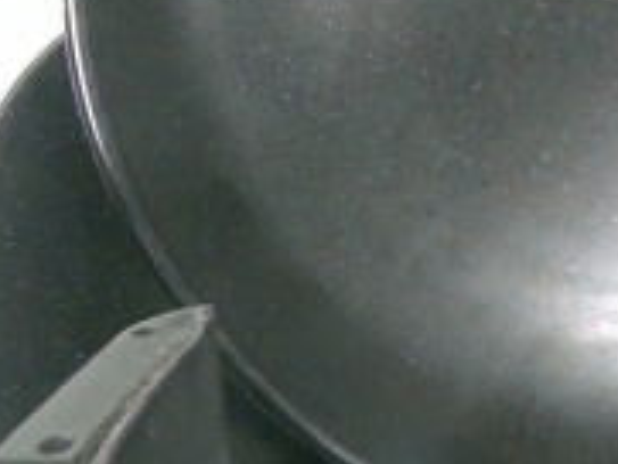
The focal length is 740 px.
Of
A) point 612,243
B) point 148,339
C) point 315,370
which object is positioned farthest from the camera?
point 612,243

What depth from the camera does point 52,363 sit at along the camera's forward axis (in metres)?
0.127

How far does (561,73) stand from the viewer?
0.488 ft

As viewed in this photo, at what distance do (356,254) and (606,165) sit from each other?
0.055m

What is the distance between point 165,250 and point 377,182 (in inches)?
1.62

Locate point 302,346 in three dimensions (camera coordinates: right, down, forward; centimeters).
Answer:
(-0.1, 1.8, 11.8)

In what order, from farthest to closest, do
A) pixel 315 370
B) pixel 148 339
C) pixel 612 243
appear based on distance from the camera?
pixel 612 243
pixel 315 370
pixel 148 339

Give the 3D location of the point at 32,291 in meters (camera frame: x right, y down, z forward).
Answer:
(-0.047, 0.011, 0.135)

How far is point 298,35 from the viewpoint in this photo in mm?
144

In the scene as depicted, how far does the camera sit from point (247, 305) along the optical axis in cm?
12.1

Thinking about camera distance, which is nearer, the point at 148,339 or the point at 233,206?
the point at 148,339

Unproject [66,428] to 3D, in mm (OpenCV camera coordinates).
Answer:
(-21, 18, 68)

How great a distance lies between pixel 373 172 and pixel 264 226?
0.024m

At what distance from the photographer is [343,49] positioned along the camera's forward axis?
0.145m

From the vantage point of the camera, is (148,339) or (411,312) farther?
(411,312)

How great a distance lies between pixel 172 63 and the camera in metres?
0.136

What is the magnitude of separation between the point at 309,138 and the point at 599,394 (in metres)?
0.070

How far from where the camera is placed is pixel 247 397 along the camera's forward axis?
0.364ft

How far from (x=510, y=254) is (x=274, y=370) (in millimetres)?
52

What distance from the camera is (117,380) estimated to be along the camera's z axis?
0.253 ft

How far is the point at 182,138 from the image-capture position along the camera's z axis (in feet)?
0.437
